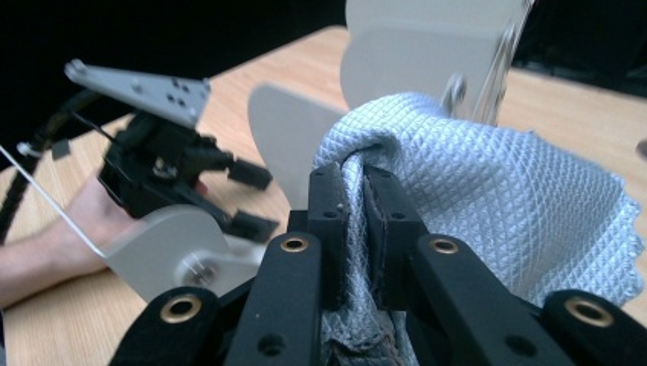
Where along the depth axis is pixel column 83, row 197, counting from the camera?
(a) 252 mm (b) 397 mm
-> a
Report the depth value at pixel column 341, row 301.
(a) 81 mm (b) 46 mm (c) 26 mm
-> a
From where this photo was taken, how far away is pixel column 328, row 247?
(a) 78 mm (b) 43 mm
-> a
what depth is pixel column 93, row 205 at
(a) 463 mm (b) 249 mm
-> b
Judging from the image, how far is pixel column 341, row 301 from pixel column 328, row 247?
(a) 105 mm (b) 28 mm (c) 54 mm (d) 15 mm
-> d
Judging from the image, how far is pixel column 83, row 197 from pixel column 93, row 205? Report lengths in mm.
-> 13 mm
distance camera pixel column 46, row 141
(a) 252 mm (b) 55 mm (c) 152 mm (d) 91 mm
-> a
